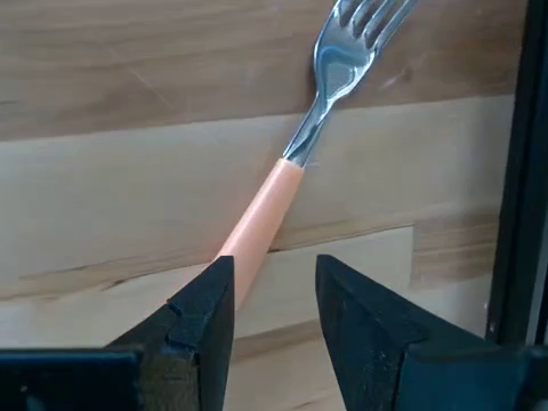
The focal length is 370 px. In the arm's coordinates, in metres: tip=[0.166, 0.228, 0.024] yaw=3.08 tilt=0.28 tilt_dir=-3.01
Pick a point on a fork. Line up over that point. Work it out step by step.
Fork: at (258, 224)
Going straight down, the gripper lands at: (241, 223)
Gap right in the image ≈ 0.007 m
Gap up in the image ≈ -0.001 m
Image right, in the arm's axes = (cos(yaw), sin(yaw)) = (cos(3.08), sin(3.08)) = (-0.998, 0.062)
Image up, in the arm's axes = (-sin(yaw), cos(yaw)) = (-0.062, -0.998)
Move = gap right · image right + gap up · image up = 0.007 · (-0.998, 0.062) + (-0.001) · (-0.062, -0.998) = (-0.007, 0.001) m
Target = tip + move = (0.166, 0.228) + (-0.007, 0.001) = (0.159, 0.229) m
Length of the move = √((-0.007)² + 0.001²) = 0.007 m
Lined up before the move (within 0.02 m)? 0.007 < 0.02, so yes
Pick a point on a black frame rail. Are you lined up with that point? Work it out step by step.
Black frame rail: at (546, 171)
Going straight down, the gripper lands at: (241, 223)
Gap right in the image ≈ 0.142 m
Gap up in the image ≈ 0.016 m
Image right, in the arm's axes = (cos(yaw), sin(yaw)) = (cos(3.08), sin(3.08)) = (-0.998, 0.062)
Image up, in the arm's axes = (-sin(yaw), cos(yaw)) = (-0.062, -0.998)
Move = gap right · image right + gap up · image up = 0.142 · (-0.998, 0.062) + 0.016 · (-0.062, -0.998) = (-0.143, -0.007) m
Target = tip + move = (0.166, 0.228) + (-0.143, -0.007) = (0.023, 0.221) m
Length of the move = √((-0.143)² + (-0.007)²) = 0.143 m
Lined up (within 0.02 m)? 0.143 ≥ 0.02, so no
